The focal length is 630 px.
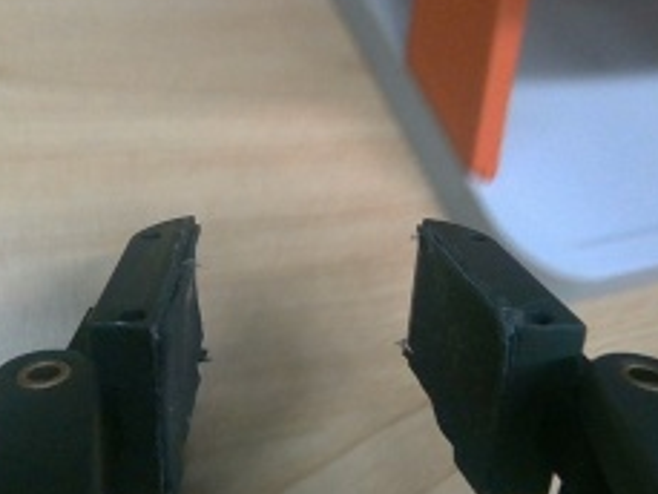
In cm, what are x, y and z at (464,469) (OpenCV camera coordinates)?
(1.8, 3.0, 8.6)

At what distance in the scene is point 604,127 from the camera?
0.613ft

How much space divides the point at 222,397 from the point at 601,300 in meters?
0.10

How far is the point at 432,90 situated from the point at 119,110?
2.99 inches

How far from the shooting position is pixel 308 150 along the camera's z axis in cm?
15.4

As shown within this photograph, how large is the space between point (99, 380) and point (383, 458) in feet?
0.23

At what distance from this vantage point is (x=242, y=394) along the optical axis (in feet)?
0.39

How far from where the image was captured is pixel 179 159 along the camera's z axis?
0.458 ft

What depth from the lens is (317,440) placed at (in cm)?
11.8

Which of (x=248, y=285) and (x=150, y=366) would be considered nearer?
(x=150, y=366)

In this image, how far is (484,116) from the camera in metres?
0.14

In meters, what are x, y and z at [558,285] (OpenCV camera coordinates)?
(0.052, 0.009, 0.149)

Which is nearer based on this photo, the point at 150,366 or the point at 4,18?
the point at 150,366

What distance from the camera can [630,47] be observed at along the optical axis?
216 mm

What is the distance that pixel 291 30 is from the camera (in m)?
0.18

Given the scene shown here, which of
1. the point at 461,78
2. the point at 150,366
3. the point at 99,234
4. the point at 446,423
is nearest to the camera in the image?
the point at 150,366

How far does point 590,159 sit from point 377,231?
0.222ft

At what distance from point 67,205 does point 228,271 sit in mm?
36

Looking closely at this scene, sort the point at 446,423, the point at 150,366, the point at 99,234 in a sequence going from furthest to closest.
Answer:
1. the point at 99,234
2. the point at 446,423
3. the point at 150,366

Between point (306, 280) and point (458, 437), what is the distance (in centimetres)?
5.6

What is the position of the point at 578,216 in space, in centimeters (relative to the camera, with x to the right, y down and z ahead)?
(6.1, -0.7, 16.2)

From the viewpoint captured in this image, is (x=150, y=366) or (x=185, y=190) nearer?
(x=150, y=366)

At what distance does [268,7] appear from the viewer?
0.583 ft
